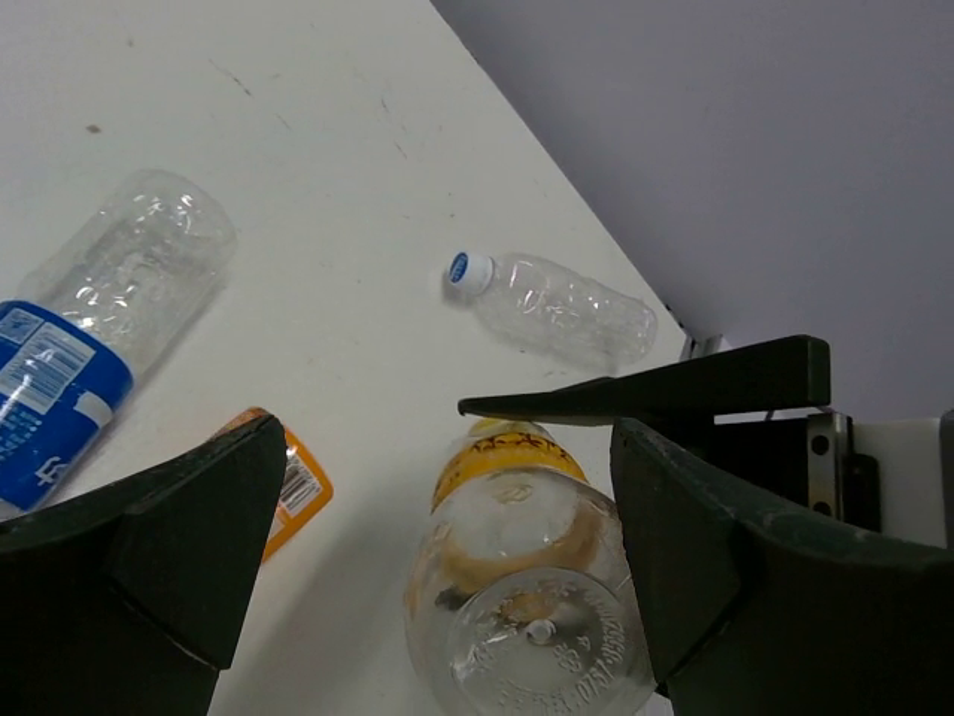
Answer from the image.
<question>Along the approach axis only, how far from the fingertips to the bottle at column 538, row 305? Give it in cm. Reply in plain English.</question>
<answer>Depth-wise, along the approach, the bottle at column 538, row 305 lies in front of the fingers by 25 cm.</answer>
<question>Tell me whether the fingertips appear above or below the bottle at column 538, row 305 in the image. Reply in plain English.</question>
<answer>In the image, the fingertips are below the bottle at column 538, row 305.</answer>
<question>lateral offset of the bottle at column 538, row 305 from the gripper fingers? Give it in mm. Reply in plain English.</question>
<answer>The lateral offset of the bottle at column 538, row 305 from the gripper fingertips is 62 mm to the right.</answer>
